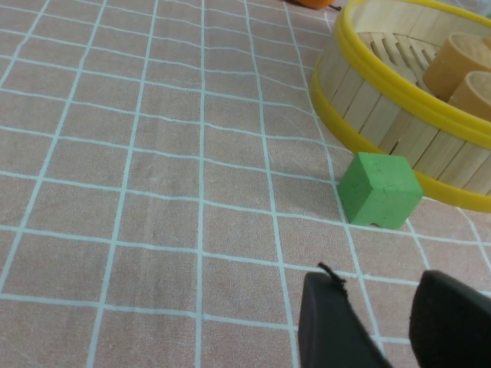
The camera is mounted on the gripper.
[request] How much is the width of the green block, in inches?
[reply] 2.1 inches
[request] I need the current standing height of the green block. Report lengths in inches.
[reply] 1.6 inches
